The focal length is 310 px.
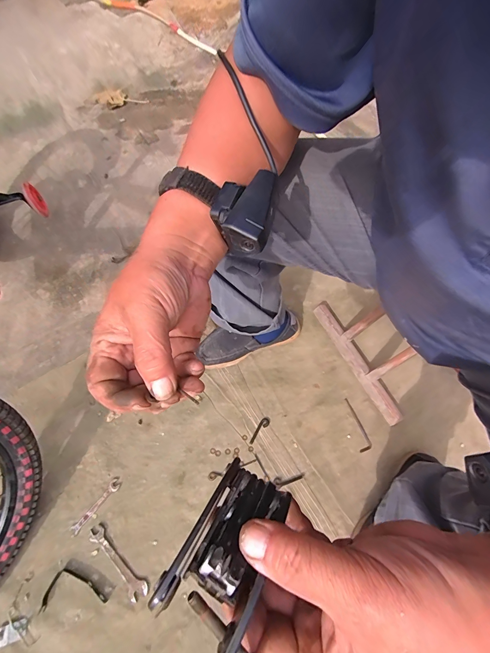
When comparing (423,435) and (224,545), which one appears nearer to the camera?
(224,545)

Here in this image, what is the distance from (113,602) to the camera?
534 millimetres

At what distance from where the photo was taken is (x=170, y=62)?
4.513 feet

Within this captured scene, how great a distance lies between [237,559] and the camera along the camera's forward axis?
0.154 meters

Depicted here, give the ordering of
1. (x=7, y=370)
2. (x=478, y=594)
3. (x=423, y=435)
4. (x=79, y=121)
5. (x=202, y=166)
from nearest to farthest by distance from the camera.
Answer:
(x=478, y=594) < (x=202, y=166) < (x=423, y=435) < (x=7, y=370) < (x=79, y=121)

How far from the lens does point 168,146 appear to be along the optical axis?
1.209m

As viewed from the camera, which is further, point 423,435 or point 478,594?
point 423,435

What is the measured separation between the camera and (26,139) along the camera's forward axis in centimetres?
126.5

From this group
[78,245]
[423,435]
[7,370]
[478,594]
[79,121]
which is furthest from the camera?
[79,121]

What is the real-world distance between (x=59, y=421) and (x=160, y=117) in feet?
4.102

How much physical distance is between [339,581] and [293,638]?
0.049 m

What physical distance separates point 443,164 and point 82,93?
171.8 cm

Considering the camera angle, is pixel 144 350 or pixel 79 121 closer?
pixel 144 350

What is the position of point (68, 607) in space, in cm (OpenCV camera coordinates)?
(-30.5, 48.4, 52.6)

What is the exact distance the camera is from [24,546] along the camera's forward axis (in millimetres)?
569

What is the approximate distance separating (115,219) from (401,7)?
104.5 centimetres

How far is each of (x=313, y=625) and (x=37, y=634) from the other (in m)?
0.633

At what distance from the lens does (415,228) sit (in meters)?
0.206

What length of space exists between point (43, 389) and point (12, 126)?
1.236 m

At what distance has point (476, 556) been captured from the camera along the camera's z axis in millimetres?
153

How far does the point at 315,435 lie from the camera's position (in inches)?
26.22

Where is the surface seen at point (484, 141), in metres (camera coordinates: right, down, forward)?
(0.118, -0.091, 0.150)

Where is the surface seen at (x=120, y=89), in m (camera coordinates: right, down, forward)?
(-0.549, -1.047, 1.349)
